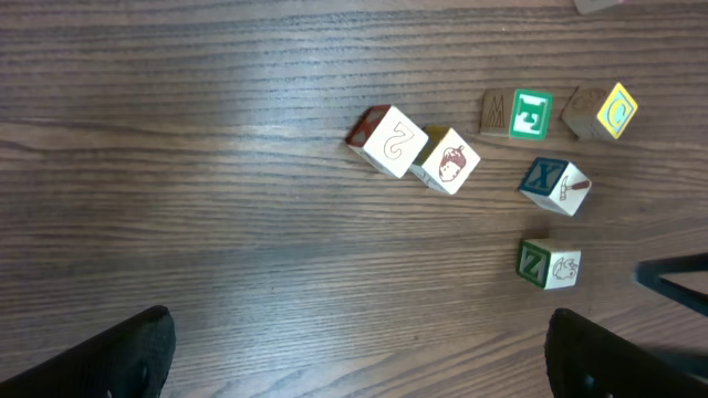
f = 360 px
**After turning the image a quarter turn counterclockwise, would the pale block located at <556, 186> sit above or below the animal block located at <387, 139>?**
above

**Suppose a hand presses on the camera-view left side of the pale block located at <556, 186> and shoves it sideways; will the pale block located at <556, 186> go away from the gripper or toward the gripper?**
away from the gripper

